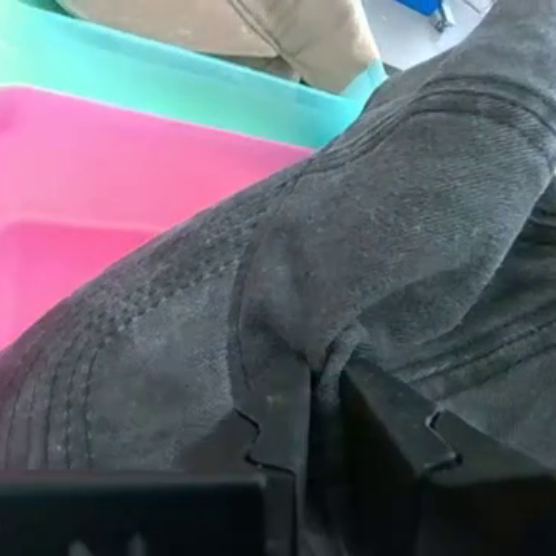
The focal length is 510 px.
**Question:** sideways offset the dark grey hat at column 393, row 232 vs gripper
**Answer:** That's 0.014 m to the right.

